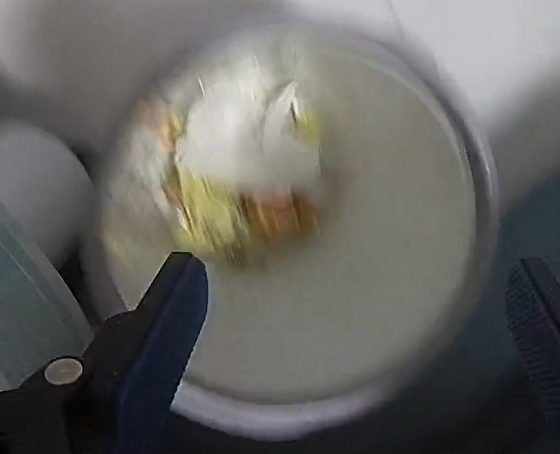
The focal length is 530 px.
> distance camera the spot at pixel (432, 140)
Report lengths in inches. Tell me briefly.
It's roughly 10.8 inches from the lens.
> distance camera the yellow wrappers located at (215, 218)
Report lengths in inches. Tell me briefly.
It's roughly 16.7 inches from the lens.
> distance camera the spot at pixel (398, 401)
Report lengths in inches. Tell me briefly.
It's roughly 13.5 inches from the lens.
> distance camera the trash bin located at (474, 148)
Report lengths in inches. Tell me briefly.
It's roughly 10.0 inches from the lens.
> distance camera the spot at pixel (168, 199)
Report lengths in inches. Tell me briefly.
It's roughly 16.1 inches from the lens.
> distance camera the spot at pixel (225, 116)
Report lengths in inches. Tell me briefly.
It's roughly 15.9 inches from the lens.
